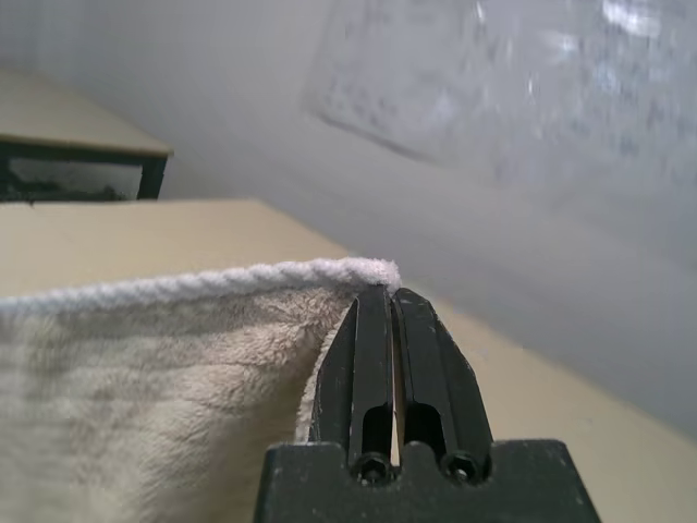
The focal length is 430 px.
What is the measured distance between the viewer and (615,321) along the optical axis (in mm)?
1063

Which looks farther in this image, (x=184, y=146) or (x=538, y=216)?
(x=184, y=146)

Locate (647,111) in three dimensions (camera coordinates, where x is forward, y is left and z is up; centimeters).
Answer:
(96.7, -70.0, 35.3)

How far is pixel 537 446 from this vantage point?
6.8cm

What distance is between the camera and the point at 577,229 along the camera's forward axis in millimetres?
1069

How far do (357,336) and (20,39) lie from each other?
2337 millimetres

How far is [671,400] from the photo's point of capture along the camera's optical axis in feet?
3.395

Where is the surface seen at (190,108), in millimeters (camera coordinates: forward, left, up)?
(1627, 585, 601)

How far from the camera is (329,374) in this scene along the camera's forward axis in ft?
0.299

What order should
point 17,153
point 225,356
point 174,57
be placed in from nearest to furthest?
1. point 225,356
2. point 17,153
3. point 174,57

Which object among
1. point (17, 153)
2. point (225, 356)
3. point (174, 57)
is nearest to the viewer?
point (225, 356)

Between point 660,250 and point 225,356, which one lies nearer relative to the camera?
point 225,356

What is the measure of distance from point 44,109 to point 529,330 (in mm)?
1563

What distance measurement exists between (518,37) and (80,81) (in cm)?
182.5

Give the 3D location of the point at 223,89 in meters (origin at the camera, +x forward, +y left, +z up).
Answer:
(1.534, 0.429, 0.634)

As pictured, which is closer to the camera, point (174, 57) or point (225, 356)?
point (225, 356)

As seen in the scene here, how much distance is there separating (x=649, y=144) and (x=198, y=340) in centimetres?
116.0

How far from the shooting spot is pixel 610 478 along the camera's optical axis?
679mm

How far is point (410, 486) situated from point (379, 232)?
1.286 metres

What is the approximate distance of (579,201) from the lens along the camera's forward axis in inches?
41.60

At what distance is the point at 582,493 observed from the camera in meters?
0.060

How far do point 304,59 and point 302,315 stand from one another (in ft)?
4.586

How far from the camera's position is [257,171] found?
5.010 ft
